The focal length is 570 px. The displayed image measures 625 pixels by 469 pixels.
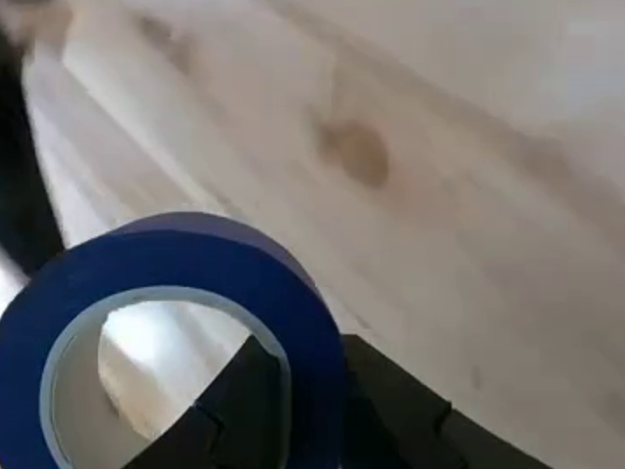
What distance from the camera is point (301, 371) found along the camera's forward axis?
0.09m

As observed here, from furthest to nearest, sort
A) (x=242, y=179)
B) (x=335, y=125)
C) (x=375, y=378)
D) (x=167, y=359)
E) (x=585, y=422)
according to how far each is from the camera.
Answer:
1. (x=167, y=359)
2. (x=242, y=179)
3. (x=335, y=125)
4. (x=585, y=422)
5. (x=375, y=378)

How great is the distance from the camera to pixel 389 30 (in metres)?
0.18

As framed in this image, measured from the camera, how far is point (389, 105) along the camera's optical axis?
0.19m

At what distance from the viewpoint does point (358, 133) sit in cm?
19.4

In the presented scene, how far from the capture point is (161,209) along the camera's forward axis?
0.856ft

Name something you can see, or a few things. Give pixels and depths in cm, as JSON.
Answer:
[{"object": "blue tape roll", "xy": [158, 359], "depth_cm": 26.9}]

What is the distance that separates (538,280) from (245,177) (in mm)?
116

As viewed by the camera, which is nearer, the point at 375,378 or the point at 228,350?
the point at 375,378

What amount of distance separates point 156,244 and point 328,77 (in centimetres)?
12.8

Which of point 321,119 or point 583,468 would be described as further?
point 321,119

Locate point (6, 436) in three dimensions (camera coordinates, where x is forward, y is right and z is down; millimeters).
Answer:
(88, -51, 34)

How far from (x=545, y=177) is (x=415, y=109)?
4.4cm

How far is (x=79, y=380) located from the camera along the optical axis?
0.327 ft

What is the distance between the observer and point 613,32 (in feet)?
0.49

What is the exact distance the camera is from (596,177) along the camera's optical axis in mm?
152

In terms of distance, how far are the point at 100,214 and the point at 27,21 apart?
136mm

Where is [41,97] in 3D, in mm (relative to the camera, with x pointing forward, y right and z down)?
(326, -160, -81)
